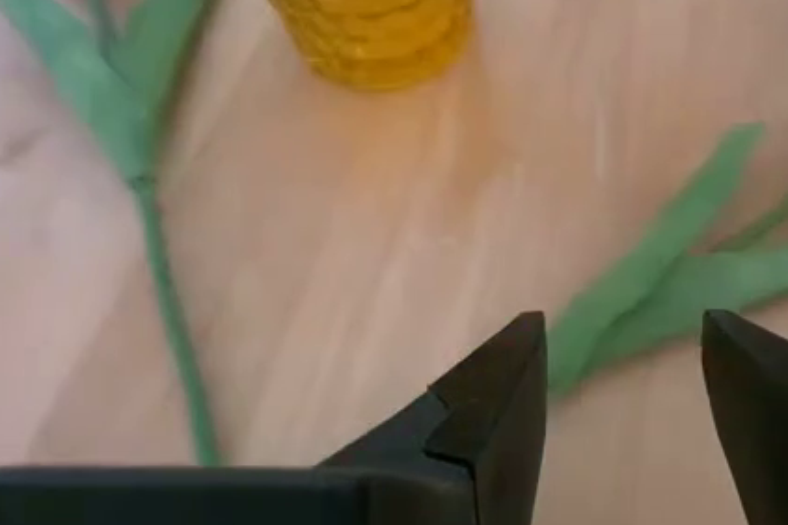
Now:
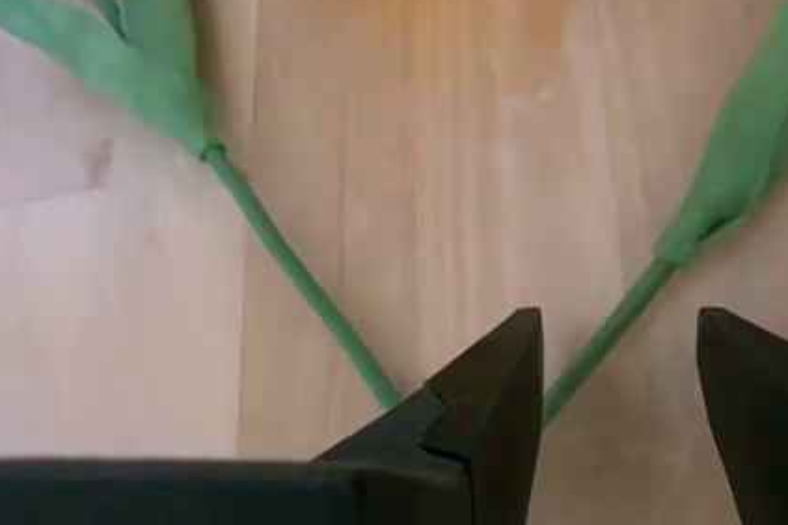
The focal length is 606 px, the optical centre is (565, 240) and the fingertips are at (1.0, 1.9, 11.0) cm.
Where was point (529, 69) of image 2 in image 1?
[441, 217]
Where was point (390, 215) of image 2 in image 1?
[274, 294]
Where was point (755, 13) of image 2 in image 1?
[619, 239]
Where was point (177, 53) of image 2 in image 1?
[151, 91]
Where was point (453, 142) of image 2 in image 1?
[354, 254]
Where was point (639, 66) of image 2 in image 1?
[524, 246]
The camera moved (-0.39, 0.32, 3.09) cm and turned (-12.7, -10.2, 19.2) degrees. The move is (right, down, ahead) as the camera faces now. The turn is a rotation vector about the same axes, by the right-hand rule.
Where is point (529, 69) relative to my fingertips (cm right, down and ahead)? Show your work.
In image 1: (441, 217)
Lens distortion: small
Corrected for the turn = (441, 217) rotated by (12.7, 10.2, -19.2) degrees = (524, 108)
Parallax in y = 108 - 69 = 39 px
Pixels from centre = 108 - 240 = -132 px
Depth = (focal length * move down - pixels from centre * move ahead) / parallax = (606 * 0.32 - (-132) * 3.09) / 39 = (193.92 - (-407.88)) / 39 = 601.8 / 39 = 15.4 cm
Right of the camera = (x - centre x) * depth / focal length = (529 - 565) * 15.4 / 606 = -0.9 cm
Down from the camera = (y - centre y) * depth / focal length = (69 - 240) * 15.4 / 606 = -4.3 cm
Offset = (right, down, depth) - fingertips = (-0.9, -4.3, 15.4) - (1.0, 1.9, 11.0) = (-1.9, -6.2, 4.4) cm
If I closed now, would that point be between the fingertips? no
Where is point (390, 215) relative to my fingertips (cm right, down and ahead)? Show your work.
In image 1: (274, 294)
Lens distortion: small
Corrected for the turn = (274, 294) rotated by (12.7, 10.2, -19.2) degrees = (408, 231)
Parallax in x = 408 - 390 = 18 px
Pixels from centre = 408 - 565 = -157 px
Depth = (focal length * move right - pixels from centre * move ahead) / parallax = (606 * (-0.39) - (-157) * 3.09) / 18 = (-236.34 - (-485.13)) / 18 = 248.79 / 18 = 13.8 cm
Right of the camera = (x - centre x) * depth / focal length = (390 - 565) * 13.8 / 606 = -4.0 cm
Down from the camera = (y - centre y) * depth / focal length = (215 - 240) * 13.8 / 606 = -0.6 cm
Offset = (right, down, depth) - fingertips = (-4.0, -0.6, 13.8) - (1.0, 1.9, 11.0) = (-5.0, -2.5, 2.8) cm
If I closed now, would that point be between the fingertips? no
